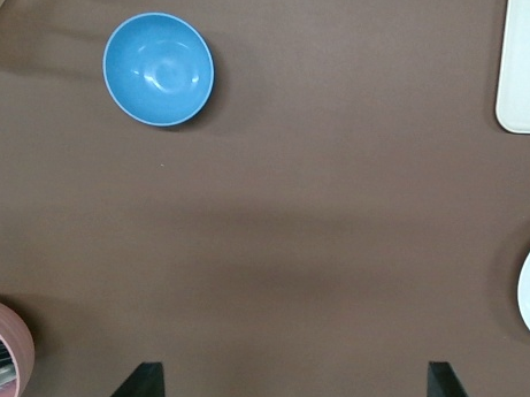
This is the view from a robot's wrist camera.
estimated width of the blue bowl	133 mm
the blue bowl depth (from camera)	576 mm
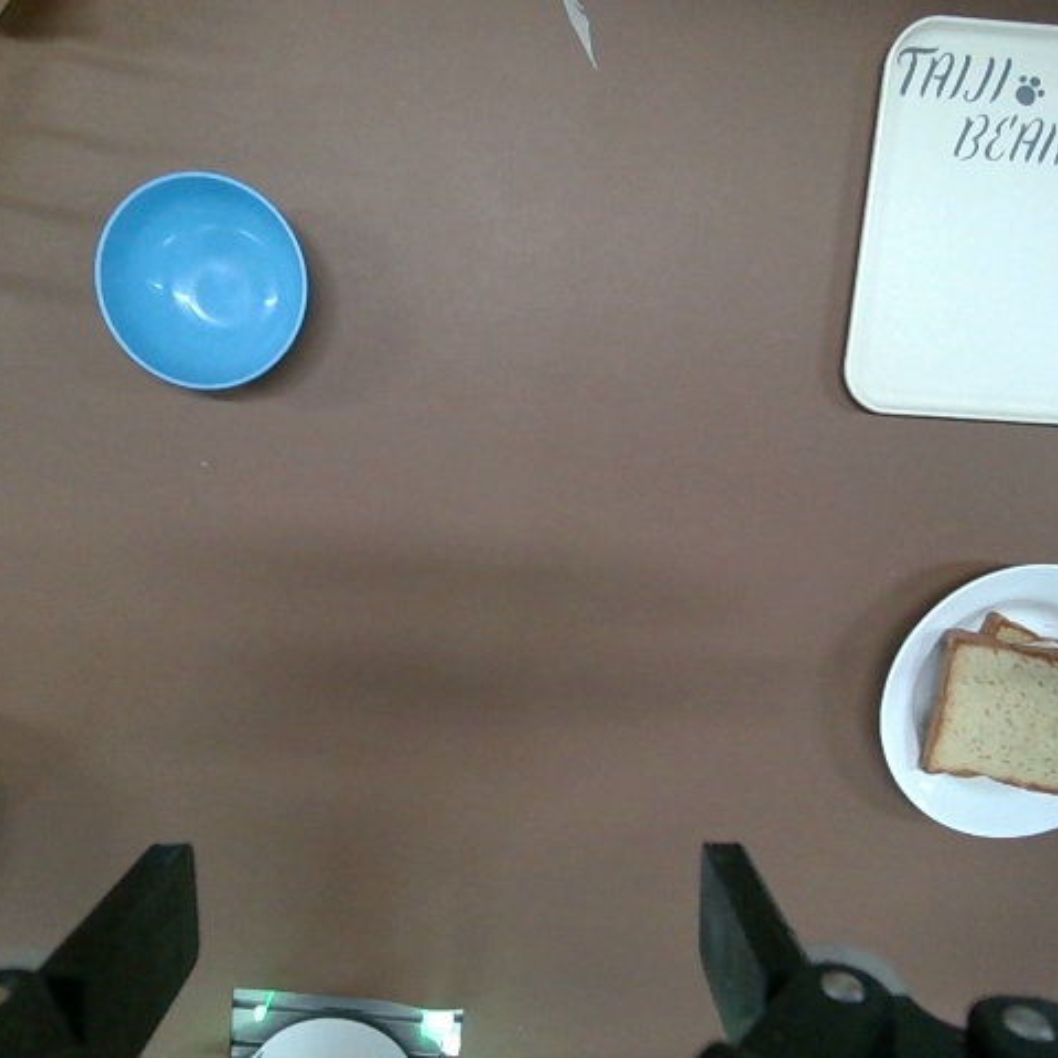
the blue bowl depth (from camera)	578 mm
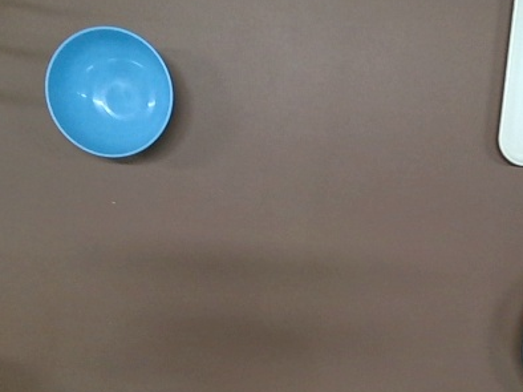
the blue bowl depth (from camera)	579 mm
